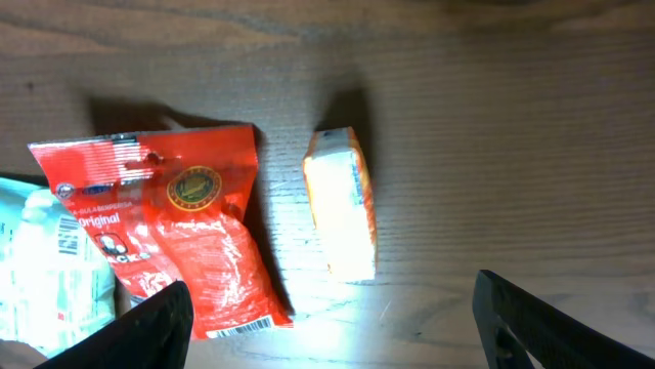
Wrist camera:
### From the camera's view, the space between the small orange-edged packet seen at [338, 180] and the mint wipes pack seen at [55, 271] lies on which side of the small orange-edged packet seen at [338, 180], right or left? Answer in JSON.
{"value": "left"}

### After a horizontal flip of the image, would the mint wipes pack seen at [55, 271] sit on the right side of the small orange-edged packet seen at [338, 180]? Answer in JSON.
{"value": "yes"}

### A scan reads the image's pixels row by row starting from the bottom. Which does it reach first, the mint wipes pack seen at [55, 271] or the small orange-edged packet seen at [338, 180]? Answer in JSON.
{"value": "the mint wipes pack"}

